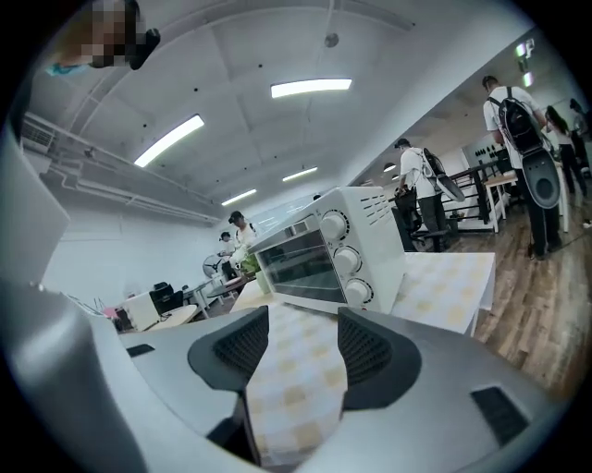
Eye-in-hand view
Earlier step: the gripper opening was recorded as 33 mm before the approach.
Input: Kindly provide the distance between pixel (350,206) and pixel (311,329).
Output: 30.9cm
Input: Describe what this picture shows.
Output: A fisheye view past two dark gripper fingers shows a white toaster oven with three knobs on a table with a checked cloth, while several people stand or work in the large room behind it.
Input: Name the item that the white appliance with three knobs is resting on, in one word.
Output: Table
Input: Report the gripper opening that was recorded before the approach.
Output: 33 mm
Input: Range to pixel (311,329)?
Output: 32.1cm
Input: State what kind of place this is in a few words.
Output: A large indoor workspace
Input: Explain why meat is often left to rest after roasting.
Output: Resting helps the meat hold on to its juices when it is cut.
Input: Tell me the distance from the viewpoint to the point at pixel (324,255).
Output: 28.2cm
Input: Please compare pixel (264,144) and pixel (215,226) and say which is nearer to the camera.
Output: Pixel (264,144)
